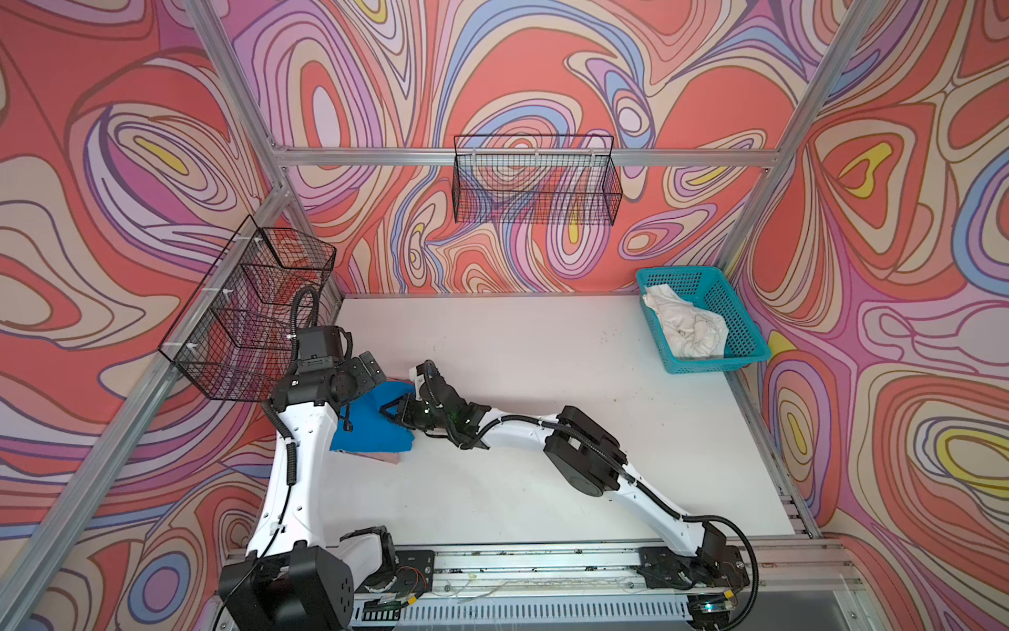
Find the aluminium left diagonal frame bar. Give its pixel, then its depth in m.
(143, 404), 0.562 m
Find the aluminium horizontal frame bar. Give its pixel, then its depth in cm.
(282, 157), 90.4 cm
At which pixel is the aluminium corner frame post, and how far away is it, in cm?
(246, 92), 80.6 cm
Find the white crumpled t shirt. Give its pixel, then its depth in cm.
(692, 331), 109.3 cm
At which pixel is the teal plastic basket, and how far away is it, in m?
(708, 288), 1.195 m
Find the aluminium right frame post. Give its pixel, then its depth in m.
(827, 80), 0.794 m
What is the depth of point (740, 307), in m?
1.084
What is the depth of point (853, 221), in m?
0.748
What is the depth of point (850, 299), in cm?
74.6
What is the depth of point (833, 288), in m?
0.790
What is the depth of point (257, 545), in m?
0.388
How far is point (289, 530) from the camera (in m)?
0.398
